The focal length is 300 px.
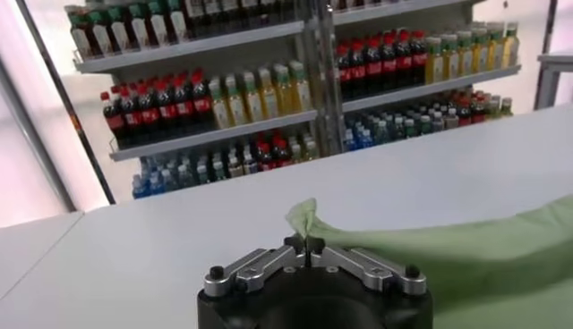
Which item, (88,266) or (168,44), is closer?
(88,266)

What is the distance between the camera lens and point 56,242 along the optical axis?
48.4 centimetres

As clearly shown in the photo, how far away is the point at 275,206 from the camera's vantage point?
47.1 centimetres

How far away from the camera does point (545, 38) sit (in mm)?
1237

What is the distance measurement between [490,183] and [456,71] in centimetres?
111.0

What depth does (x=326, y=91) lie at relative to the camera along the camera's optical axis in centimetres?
117.4

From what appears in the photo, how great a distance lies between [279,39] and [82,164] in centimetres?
141.0

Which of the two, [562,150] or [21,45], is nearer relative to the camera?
[562,150]

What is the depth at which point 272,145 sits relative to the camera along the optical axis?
1376 millimetres

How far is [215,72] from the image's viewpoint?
4.761 feet

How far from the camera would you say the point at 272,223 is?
43.2 cm

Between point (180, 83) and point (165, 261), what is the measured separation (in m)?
0.97

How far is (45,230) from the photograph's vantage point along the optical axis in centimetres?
52.8

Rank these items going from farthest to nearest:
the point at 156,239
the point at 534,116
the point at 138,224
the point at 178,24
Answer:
the point at 178,24 > the point at 534,116 > the point at 138,224 > the point at 156,239

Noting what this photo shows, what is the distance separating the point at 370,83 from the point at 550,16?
0.76 m

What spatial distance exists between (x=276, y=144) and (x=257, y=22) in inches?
19.78

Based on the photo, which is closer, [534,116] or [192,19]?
[534,116]

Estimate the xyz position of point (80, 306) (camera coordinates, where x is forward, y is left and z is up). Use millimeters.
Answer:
(345, 244, -161)

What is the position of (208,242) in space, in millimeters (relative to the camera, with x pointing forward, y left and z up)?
(415, 110, -103)

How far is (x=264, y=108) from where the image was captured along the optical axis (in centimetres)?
125.7

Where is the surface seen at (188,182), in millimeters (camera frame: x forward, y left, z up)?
(1315, 437, -60)

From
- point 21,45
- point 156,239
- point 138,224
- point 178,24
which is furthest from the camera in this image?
point 21,45

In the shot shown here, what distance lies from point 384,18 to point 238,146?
0.97m
